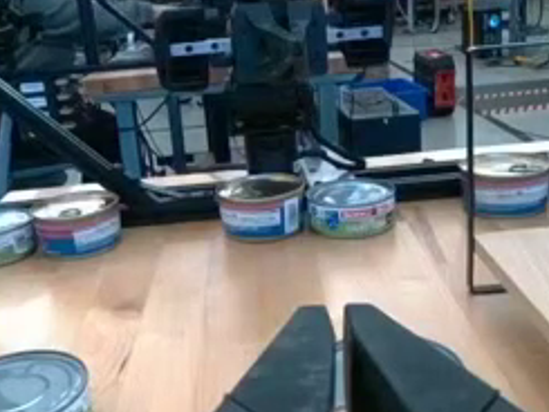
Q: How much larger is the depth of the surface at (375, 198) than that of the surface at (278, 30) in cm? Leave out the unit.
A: 13.0
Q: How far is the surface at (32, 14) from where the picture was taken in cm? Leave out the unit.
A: 218.4
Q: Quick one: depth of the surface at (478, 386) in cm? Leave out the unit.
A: 7.8
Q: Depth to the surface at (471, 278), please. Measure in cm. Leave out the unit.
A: 56.0
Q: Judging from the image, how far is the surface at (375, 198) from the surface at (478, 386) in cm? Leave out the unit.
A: 61.0
